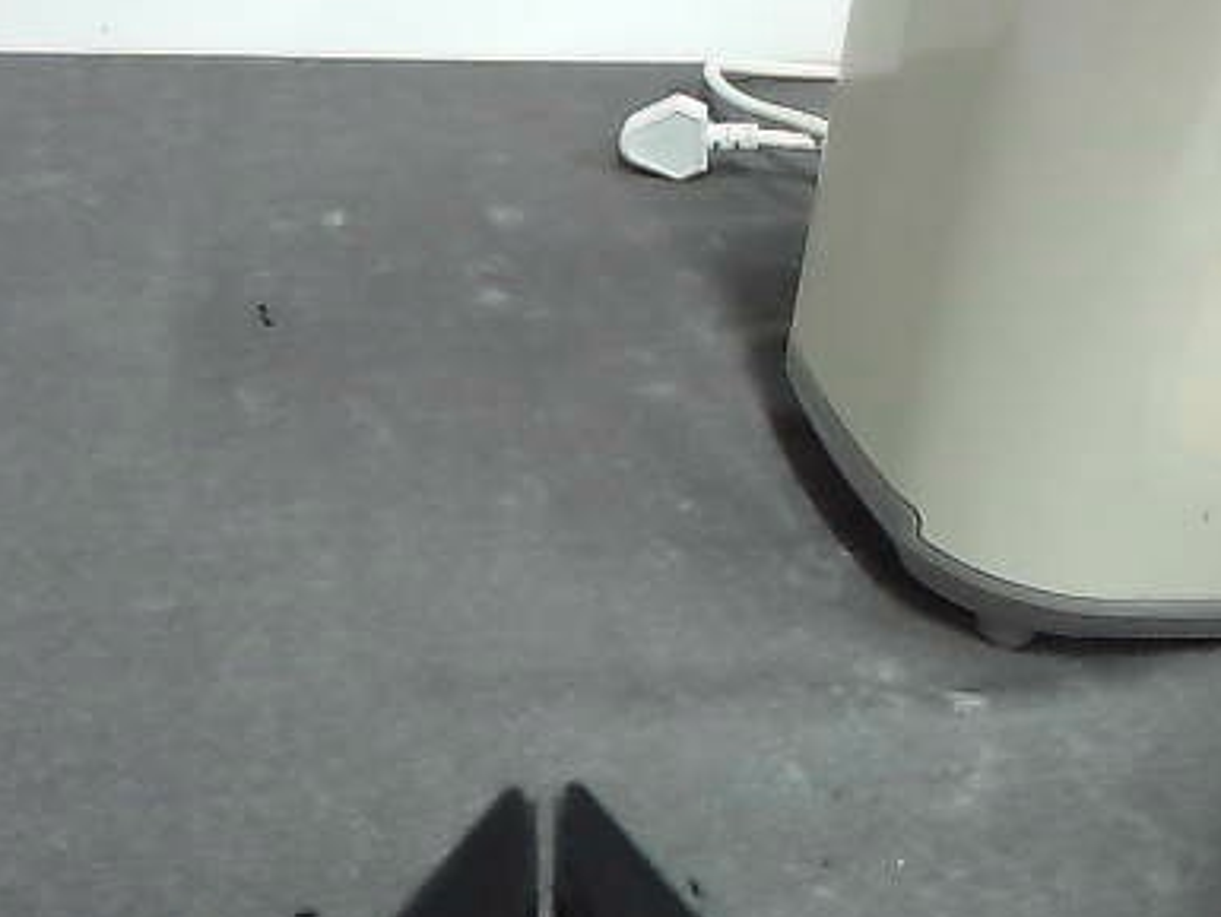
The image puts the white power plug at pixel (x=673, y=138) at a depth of 61cm.
